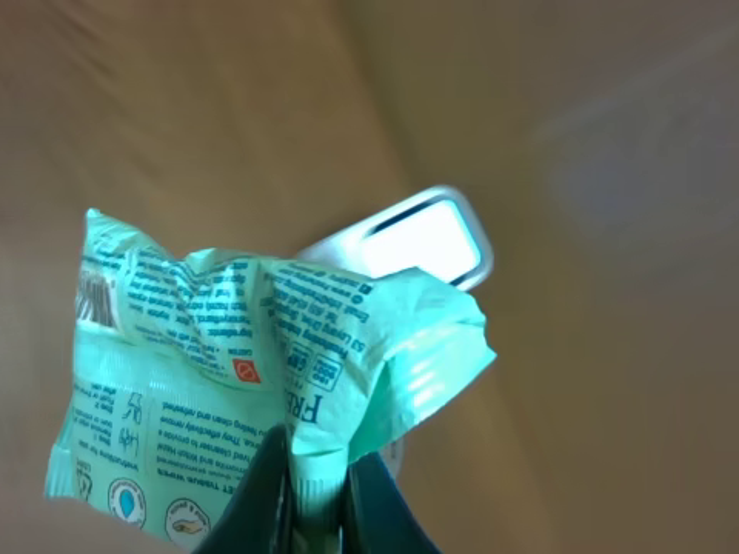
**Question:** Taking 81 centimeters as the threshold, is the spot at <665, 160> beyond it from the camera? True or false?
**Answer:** false

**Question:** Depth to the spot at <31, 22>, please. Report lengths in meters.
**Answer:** Its depth is about 0.343 meters.

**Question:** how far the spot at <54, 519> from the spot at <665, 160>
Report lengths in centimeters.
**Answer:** 46.5 centimeters

